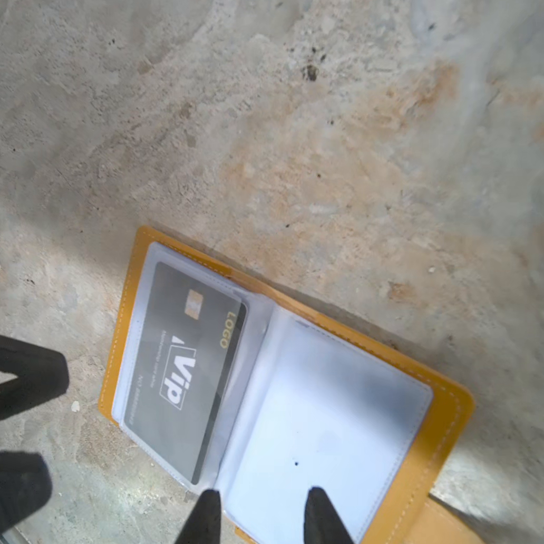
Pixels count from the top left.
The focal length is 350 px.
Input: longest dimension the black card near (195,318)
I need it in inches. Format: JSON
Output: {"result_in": 3.6}
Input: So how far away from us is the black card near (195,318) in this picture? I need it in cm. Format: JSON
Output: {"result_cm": 17.2}
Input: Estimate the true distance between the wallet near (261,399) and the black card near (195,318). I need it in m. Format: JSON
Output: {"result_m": 0.048}
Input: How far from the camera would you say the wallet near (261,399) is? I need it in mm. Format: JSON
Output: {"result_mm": 158}
